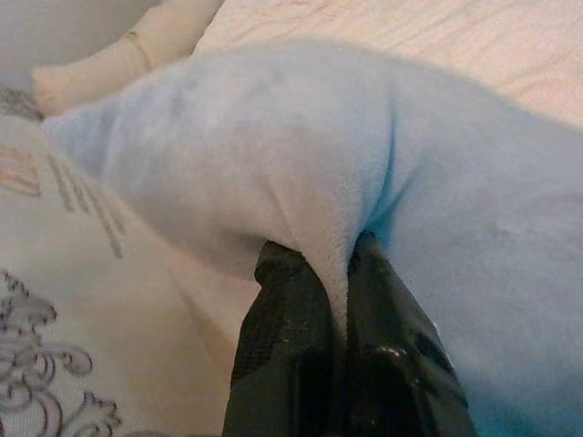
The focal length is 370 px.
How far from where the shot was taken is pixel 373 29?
56.3cm

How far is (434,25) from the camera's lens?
0.481 meters

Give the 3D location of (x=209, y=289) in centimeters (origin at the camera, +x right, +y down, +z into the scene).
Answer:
(-2.9, 2.4, 12.7)

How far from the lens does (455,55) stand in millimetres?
431

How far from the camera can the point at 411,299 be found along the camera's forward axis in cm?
6.7

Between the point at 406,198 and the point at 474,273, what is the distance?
0.086ft

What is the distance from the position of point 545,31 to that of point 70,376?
1.595ft

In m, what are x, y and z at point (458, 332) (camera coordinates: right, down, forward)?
(0.036, 0.025, 0.082)

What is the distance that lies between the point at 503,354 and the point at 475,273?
0.021 meters

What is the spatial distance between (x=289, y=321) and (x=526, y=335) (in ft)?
0.175

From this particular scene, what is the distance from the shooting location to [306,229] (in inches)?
2.99

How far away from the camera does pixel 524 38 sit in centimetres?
38.7

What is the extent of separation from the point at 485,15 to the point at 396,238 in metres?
0.460

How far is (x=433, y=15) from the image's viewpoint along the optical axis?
1.614ft

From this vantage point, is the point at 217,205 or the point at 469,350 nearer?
the point at 469,350

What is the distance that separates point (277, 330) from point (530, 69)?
41.8 cm

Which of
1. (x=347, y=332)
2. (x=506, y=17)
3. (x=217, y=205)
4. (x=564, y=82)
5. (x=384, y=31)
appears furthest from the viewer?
(x=384, y=31)

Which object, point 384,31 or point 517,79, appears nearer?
point 517,79

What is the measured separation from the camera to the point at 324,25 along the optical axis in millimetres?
667

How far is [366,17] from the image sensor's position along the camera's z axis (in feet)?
1.943

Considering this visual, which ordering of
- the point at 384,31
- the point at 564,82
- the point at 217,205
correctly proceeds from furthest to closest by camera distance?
the point at 384,31, the point at 564,82, the point at 217,205

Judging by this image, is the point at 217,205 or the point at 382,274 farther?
the point at 217,205

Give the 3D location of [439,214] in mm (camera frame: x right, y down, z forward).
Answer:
(40, -2, 103)
